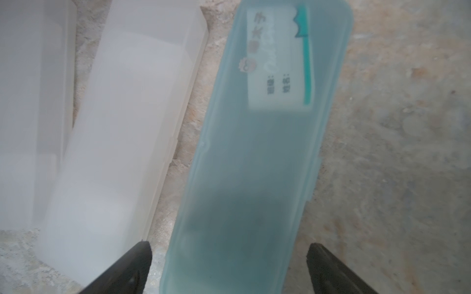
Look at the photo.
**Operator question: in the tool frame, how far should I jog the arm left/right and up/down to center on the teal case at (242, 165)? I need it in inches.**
right: 0.3in / up: 1.2in

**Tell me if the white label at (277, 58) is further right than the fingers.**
yes

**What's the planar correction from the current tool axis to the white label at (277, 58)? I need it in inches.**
right: 1.2in / up: 3.6in

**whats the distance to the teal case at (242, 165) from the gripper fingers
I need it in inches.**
1.8in

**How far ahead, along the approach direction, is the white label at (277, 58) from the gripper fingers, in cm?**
6.4cm

